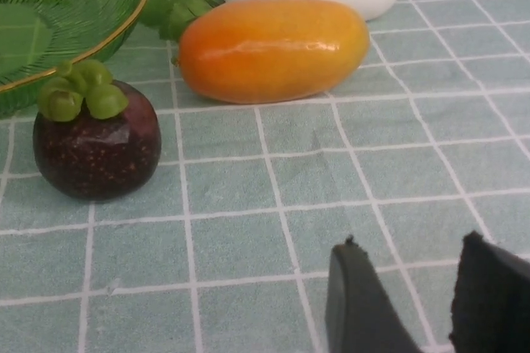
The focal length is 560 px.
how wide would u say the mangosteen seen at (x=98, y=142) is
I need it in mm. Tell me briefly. The real width of the mangosteen seen at (x=98, y=142) is roughly 66 millimetres.
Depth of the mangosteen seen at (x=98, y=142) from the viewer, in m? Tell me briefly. From where the picture was taken, the mangosteen seen at (x=98, y=142) is about 0.261 metres away.
